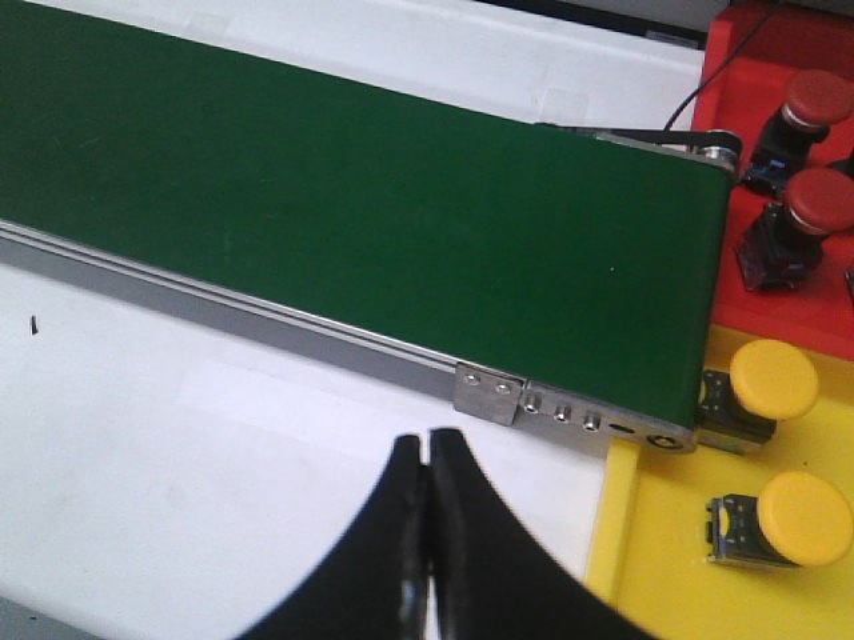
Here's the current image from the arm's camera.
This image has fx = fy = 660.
For a person standing where the camera is and facing the same way, which hand, left or right, is nearer to the yellow tray located at (650, 570)?
Options: right | left
right
Suppose the yellow-capped button located at (805, 514) gets nudged to the right in the picture; would it end up more centred?
Options: yes | no
no
In which direction, right or left, would the red plastic tray located at (810, 316) travel across the frame if it were taken away from the middle?
Options: left | right
right
